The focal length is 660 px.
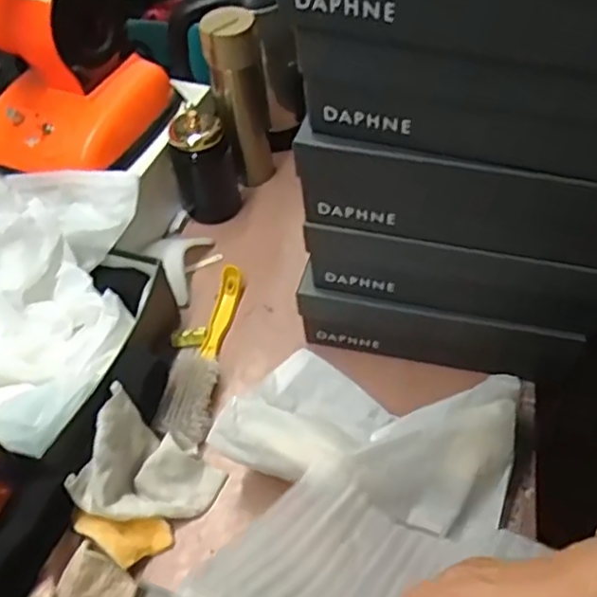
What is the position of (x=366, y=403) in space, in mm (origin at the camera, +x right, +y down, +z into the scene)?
(73, 112, 701)

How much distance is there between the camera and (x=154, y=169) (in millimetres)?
838

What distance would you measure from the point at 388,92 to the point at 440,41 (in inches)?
2.43

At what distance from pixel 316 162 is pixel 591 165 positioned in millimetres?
220

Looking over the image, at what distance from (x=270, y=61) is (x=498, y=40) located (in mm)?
534

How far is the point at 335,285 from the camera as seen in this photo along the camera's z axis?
686 millimetres

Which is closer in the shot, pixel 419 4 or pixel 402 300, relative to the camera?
pixel 419 4

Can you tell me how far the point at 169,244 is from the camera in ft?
2.840

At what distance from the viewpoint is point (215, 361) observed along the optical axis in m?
0.732

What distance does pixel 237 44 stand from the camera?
0.757 m

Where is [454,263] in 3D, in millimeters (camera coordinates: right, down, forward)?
(146, -32, 610)

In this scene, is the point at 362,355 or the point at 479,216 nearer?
the point at 479,216

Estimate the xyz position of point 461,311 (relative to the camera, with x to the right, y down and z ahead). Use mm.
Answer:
(167, 13, 663)

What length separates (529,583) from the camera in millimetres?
362

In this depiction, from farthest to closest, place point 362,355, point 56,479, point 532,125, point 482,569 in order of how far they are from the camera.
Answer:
point 362,355 > point 56,479 > point 532,125 > point 482,569

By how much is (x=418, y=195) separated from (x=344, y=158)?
71 millimetres

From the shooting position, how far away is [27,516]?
1.954 feet

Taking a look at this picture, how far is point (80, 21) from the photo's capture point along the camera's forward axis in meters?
0.743

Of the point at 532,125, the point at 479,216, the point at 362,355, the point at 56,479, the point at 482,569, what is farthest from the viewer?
the point at 362,355

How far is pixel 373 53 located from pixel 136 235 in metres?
0.482

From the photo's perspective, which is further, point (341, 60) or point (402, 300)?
point (402, 300)

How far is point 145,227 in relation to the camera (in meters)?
0.864

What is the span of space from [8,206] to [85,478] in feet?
0.960
